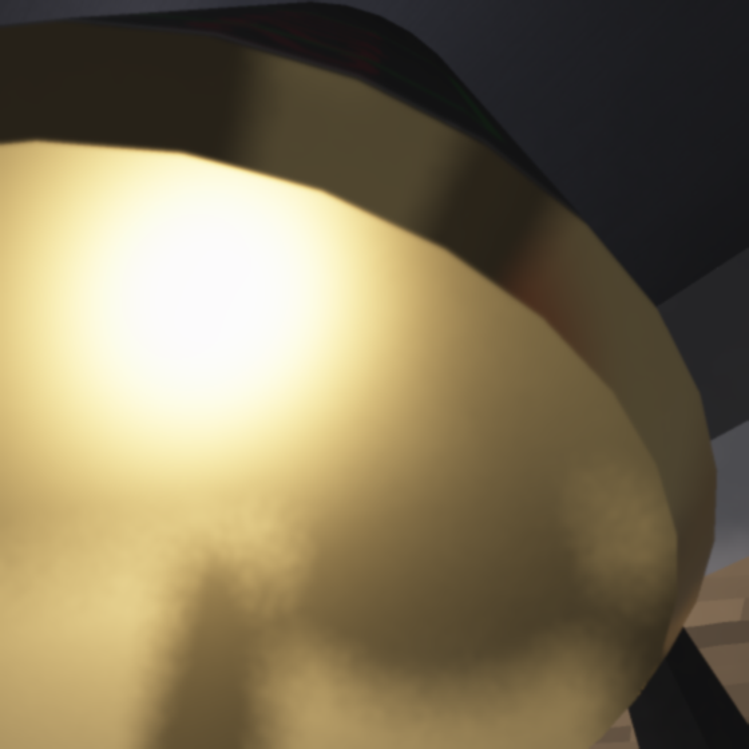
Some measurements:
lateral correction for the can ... left
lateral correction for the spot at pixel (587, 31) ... right
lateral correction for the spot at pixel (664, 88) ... right
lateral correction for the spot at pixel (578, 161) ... right
